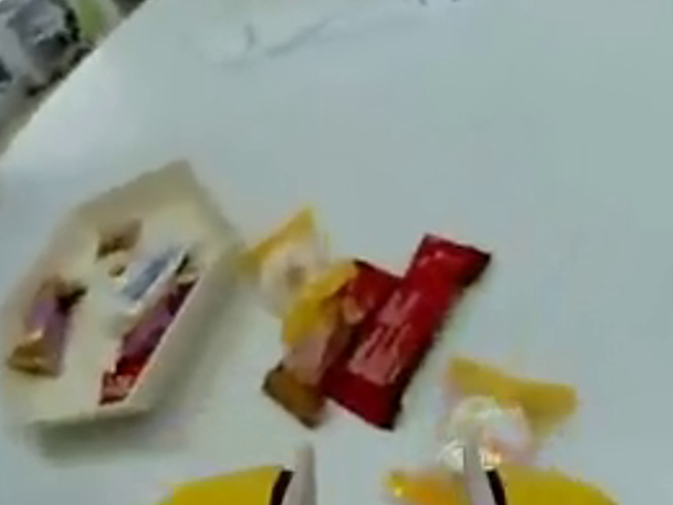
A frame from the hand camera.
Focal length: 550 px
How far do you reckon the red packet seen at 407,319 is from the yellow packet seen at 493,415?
The direct distance between the red packet seen at 407,319 and the yellow packet seen at 493,415 works out to 2.5 inches.

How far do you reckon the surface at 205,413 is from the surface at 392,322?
The direct distance between the surface at 205,413 and the surface at 392,322 works out to 4.3 inches.

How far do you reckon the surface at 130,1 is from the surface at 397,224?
The direct distance between the surface at 130,1 and the surface at 397,224 works out to 156.1 inches.

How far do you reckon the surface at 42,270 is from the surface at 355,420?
The direct distance between the surface at 42,270 and the surface at 355,420 works out to 11.3 inches.

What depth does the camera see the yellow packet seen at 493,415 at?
The camera is separated from the yellow packet seen at 493,415 by 7.5 inches.

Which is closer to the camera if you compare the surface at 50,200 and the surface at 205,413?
Between the surface at 205,413 and the surface at 50,200, the nearer to the camera turns out to be the surface at 205,413.

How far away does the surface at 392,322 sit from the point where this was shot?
The camera is separated from the surface at 392,322 by 9.5 inches.

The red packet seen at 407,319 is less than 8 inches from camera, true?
Nope.

